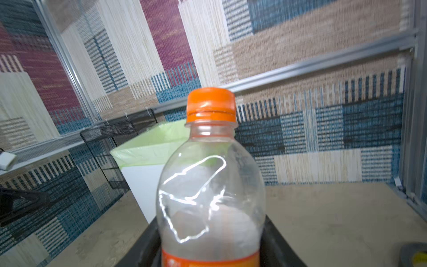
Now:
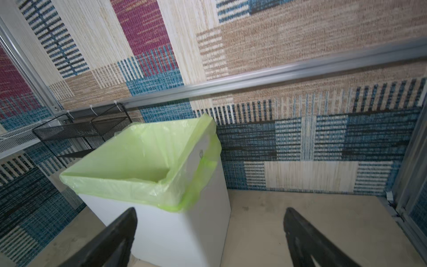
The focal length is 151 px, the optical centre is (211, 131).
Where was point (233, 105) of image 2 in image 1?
[243, 105]
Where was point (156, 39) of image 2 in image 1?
[182, 57]
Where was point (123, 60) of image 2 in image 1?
[155, 75]
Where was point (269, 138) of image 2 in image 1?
[277, 133]
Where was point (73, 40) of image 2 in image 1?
[119, 63]
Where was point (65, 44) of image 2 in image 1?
[113, 66]
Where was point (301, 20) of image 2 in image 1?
[292, 34]
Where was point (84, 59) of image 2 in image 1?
[125, 77]
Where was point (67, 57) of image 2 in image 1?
[112, 76]
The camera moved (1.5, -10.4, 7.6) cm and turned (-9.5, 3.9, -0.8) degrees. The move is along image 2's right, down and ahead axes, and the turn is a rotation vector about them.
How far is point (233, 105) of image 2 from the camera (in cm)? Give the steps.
Same point in image 1: (243, 105)
Lens distortion: small
Without the rotation = (243, 105) rotated by (9.5, -3.9, 0.8) degrees = (234, 79)
Disparity in y = 79 - 105 = -26 px
Pixels from centre = 79 - 131 = -52 px
Depth = (focal length * move down - pixels from centre * move ahead) / disparity = (151 * (-10.4) - (-52) * 7.6) / (-26) = (-1570.4 - (-395.2)) / (-26) = -1175.2 / (-26) = 45.2 cm
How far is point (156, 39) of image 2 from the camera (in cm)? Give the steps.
Same point in image 1: (182, 57)
Lens distortion: small, but non-square pixels can throw off triangulation
Depth by eye ≈ 41.2 cm
